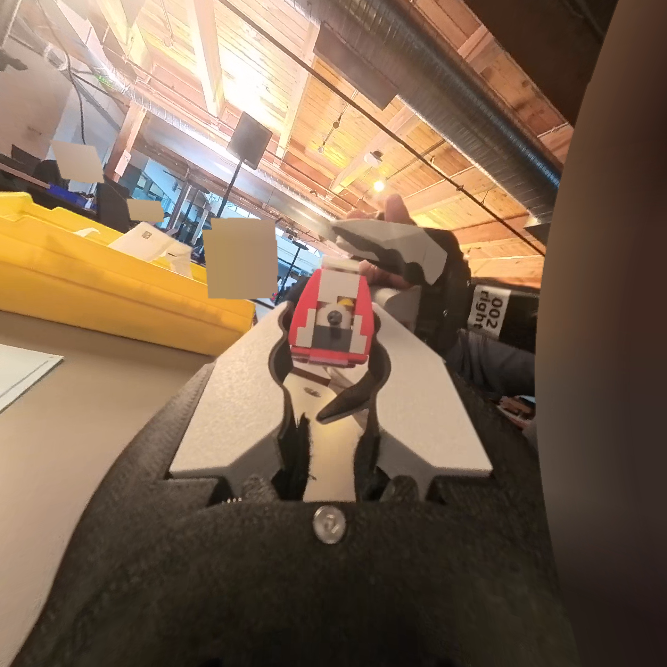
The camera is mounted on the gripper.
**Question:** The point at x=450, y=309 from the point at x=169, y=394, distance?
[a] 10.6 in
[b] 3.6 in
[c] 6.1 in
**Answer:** a

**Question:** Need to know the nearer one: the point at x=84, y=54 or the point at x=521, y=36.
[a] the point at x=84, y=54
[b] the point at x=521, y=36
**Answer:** b

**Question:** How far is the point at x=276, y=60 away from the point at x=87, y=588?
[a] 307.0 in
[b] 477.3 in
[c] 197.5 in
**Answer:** c

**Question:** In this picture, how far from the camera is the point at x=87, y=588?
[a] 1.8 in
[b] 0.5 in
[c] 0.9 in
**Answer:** a

